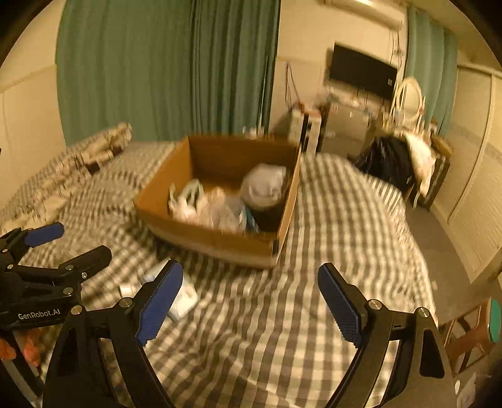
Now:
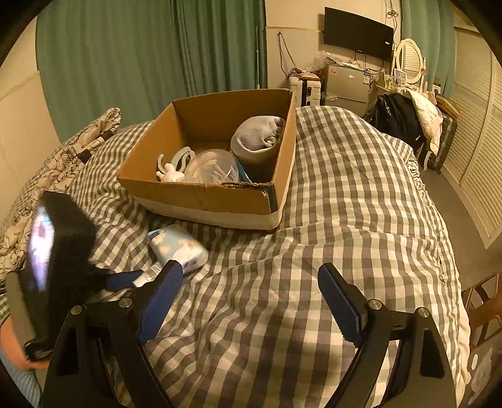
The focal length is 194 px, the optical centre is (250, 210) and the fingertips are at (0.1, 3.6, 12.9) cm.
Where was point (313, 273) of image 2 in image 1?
[303, 307]
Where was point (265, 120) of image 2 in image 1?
[274, 175]
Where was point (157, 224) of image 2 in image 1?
[165, 251]
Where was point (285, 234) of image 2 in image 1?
[280, 273]
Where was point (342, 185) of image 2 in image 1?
[332, 234]
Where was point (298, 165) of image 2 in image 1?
[296, 211]
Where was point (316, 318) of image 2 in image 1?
[304, 341]
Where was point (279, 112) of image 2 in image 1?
[284, 162]
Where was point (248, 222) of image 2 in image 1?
[250, 261]
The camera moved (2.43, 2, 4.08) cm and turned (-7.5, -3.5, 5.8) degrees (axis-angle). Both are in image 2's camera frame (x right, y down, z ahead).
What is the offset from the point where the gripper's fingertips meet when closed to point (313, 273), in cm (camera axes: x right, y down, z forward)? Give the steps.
Match in image 1: (303, 307)
Lens distortion: too large to triangulate
Depth by eye ~ 15.7 cm
Right of the camera ~ 5.5 cm
Down from the camera ~ 5.6 cm
From the fingertips = (right, down, depth) - fingertips = (5.5, 5.6, 15.7) - (0.1, 3.6, 12.9) = (5.4, 2.0, 2.8) cm
Between the fingers? no
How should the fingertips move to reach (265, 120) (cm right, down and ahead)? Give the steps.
Match in image 1: (274, 175)
Lens distortion: too large to triangulate
Depth by eye ~ 22.1 cm
Right of the camera ~ 1.8 cm
Down from the camera ~ -11.1 cm
From the fingertips = (right, down, depth) - fingertips = (1.8, -11.1, 22.1) - (0.1, 3.6, 12.9) = (1.7, -14.7, 9.2) cm
Between the fingers? no
